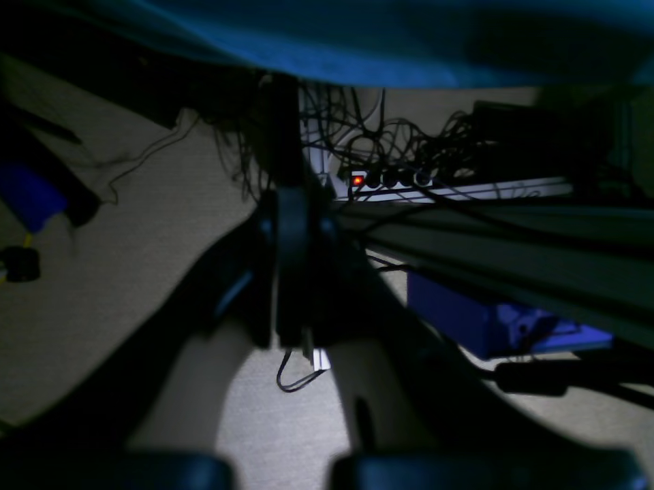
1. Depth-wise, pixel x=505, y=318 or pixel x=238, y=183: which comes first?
pixel x=505, y=318
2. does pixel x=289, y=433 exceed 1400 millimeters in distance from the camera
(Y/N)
N
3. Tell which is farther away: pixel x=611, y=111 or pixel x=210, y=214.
pixel x=611, y=111
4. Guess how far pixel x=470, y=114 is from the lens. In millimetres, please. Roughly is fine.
946 millimeters
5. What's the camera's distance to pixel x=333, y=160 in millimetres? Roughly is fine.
857 millimeters
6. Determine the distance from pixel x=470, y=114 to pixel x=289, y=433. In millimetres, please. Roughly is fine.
915 millimeters
